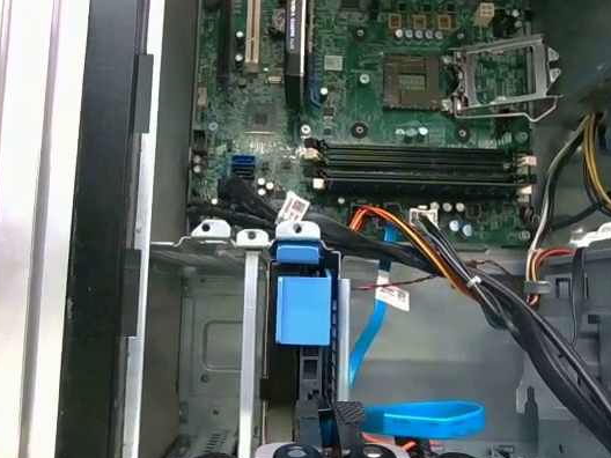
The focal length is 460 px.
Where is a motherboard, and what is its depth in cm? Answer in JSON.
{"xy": [331, 98], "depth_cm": 33.3}
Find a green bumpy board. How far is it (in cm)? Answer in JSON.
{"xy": [424, 9], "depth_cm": 33.9}
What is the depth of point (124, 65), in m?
0.170
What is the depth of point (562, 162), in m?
0.322
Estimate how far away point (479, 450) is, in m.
0.321
